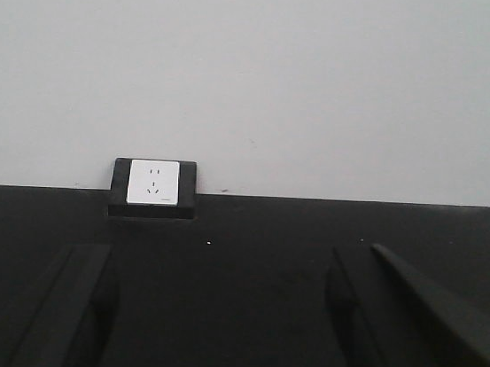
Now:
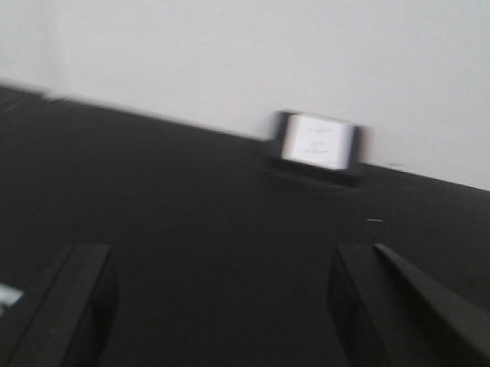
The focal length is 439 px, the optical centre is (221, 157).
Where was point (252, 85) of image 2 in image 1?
[87, 139]
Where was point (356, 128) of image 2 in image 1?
[189, 164]
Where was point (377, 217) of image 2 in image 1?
[214, 239]
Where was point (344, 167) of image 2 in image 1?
[180, 201]
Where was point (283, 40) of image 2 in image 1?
[107, 95]
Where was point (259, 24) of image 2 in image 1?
[82, 83]
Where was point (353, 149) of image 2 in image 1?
[188, 183]
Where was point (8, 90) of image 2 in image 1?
out of view
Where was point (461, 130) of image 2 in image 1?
[270, 153]
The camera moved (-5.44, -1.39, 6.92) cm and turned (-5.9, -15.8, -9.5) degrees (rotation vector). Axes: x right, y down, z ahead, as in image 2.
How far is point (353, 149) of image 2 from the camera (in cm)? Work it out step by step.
Match in image 1: (188, 183)
Lens distortion: small
Corrected for the turn = (188, 183) rotated by (5.9, 15.8, 9.5) degrees = (310, 142)
Parallax in x = 310 - 353 = -43 px
Pixels from centre = 310 - 221 = 89 px
Depth = (focal length * move right - pixels from centre * move ahead) / parallax = (439 * (-5.44) - 89 * 6.92) / (-43) = (-2388.16 - 615.88) / (-43) = -3004.04 / (-43) = 69.9 cm
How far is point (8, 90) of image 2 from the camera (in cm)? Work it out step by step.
Match in image 1: out of view, so can't triangulate
Depth by eye ~ 84.2 cm
